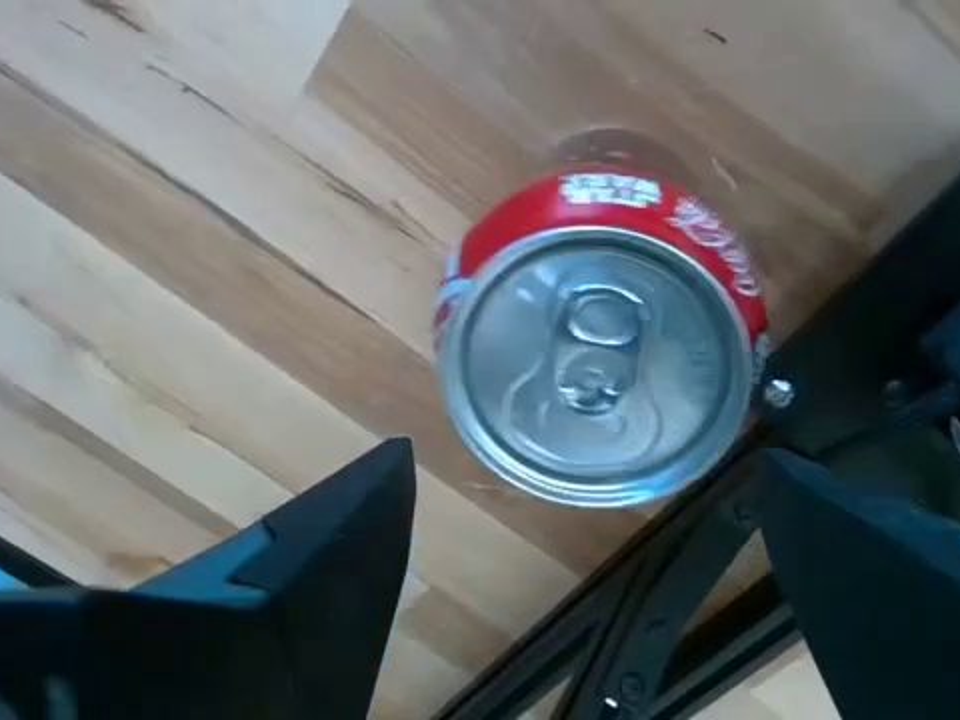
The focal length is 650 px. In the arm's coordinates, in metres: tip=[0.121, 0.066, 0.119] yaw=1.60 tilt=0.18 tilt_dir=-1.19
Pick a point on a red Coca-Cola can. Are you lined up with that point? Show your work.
Red Coca-Cola can: at (601, 391)
Going straight down, the gripper lands at: (605, 443)
Error right in the image ≈ -0.002 m
Error up in the image ≈ 0.010 m
Image right, in the arm's axes = (cos(yaw), sin(yaw)) = (cos(1.60), sin(1.60)) = (-0.029, 1.000)
Image up, in the arm's axes = (-sin(yaw), cos(yaw)) = (-1.000, -0.029)
Move = error right × image right + error up × image up = -0.002 × (-0.029, 1.000) + 0.010 × (-1.000, -0.029) = (-0.010, -0.002) m
Goal = tip + move = (0.121, 0.066) + (-0.010, -0.002) = (0.111, 0.064) m
Distance to move = √((-0.010)² + (-0.002)²) = 0.010 m
Lined up (within 0.02 m)? 0.010 < 0.02, so yes
